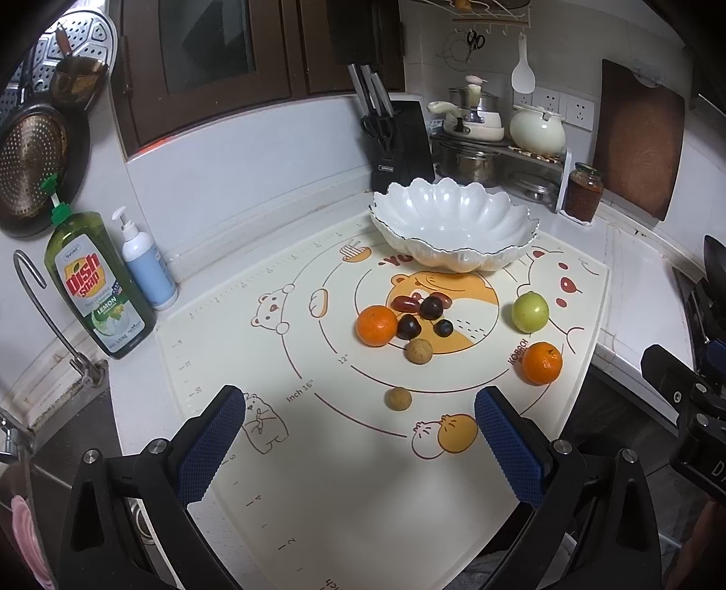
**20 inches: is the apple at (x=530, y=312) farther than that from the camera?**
Nope

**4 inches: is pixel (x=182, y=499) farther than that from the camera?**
Nope

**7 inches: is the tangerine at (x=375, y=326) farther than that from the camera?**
Yep

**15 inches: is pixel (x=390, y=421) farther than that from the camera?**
Nope

